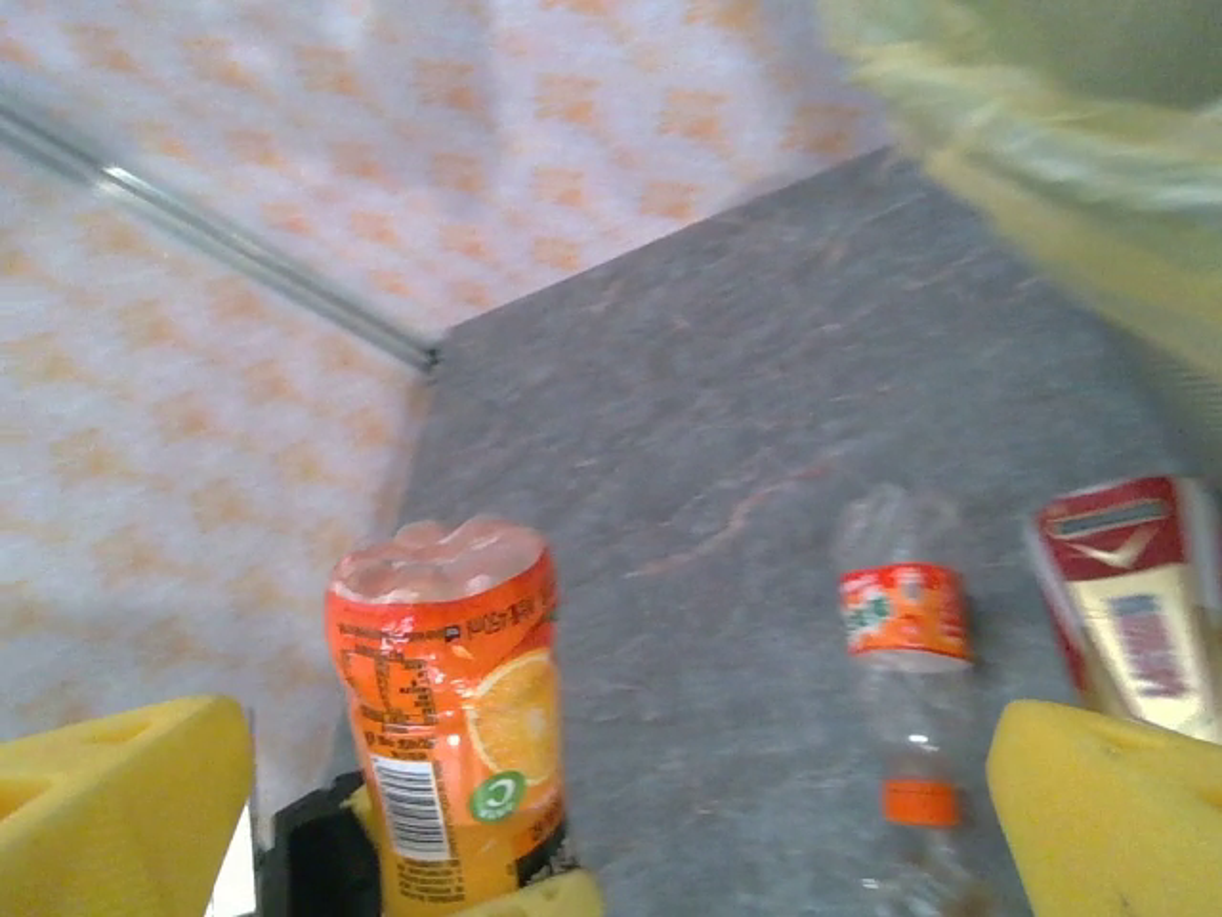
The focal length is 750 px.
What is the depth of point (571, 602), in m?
0.577
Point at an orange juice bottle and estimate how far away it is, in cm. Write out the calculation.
Position in the image: (440, 616)
Edge pixels: (352, 724), (556, 709)
Size in pixels = sqrt((556 - 352)**2 + (724 - 709)**2) = 205 px
Actual size ~ 5.7 cm
Depth = focal length * actual size / size in pixels = 750 * 5.7 / 205 = 20.9 cm
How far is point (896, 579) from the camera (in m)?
0.351
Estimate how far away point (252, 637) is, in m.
0.769
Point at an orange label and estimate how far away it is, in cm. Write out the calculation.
Position in the image: (902, 606)
Edge pixels: (842, 612), (963, 612)
Size in pixels = 963 - 842 = 121 px
Actual size ~ 5.4 cm
Depth = focal length * actual size / size in pixels = 750 * 5.4 / 121 = 33.5 cm
